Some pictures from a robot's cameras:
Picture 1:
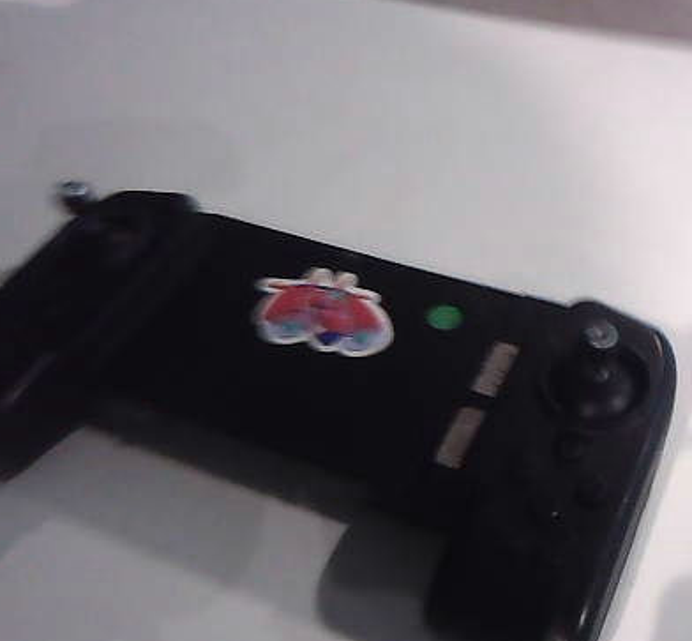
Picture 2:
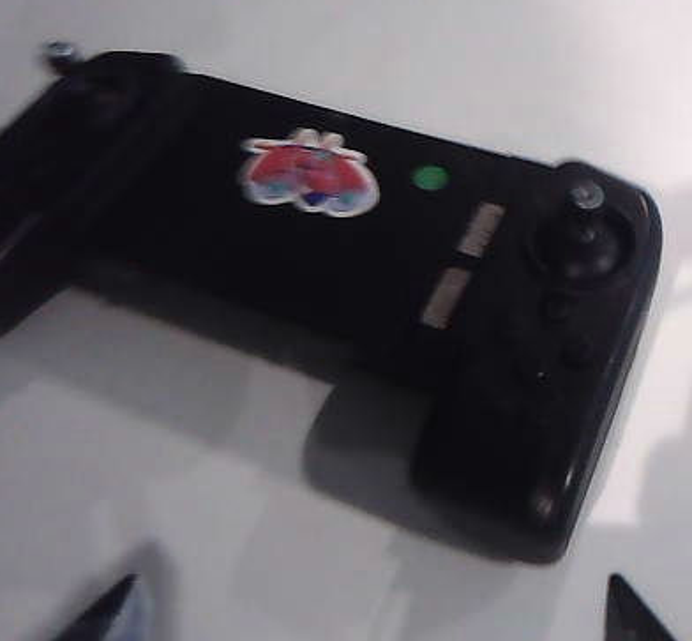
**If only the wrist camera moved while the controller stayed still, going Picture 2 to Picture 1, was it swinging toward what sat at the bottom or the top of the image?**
The top.

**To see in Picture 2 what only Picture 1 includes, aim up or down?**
Up.

